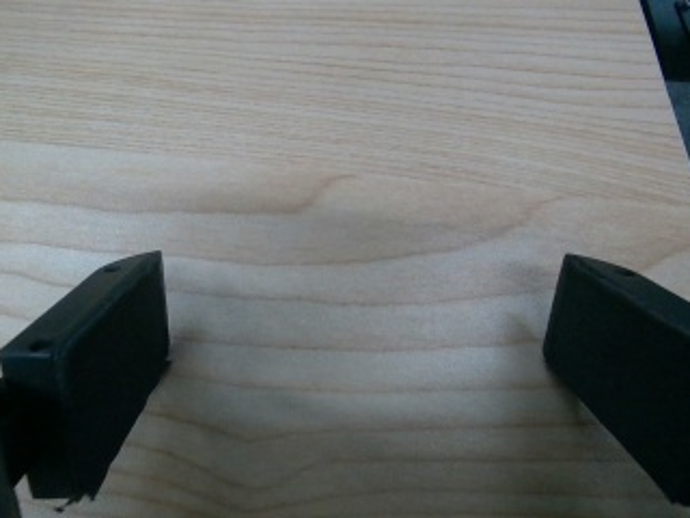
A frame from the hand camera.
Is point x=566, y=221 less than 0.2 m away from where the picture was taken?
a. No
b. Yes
b
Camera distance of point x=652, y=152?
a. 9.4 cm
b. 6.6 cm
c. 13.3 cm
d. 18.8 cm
c
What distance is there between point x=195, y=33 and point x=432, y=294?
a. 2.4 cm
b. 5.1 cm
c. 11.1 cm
c
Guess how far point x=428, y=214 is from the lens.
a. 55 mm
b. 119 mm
b
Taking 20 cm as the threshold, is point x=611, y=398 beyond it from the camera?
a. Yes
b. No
b
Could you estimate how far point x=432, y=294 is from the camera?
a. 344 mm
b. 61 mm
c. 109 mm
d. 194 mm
c
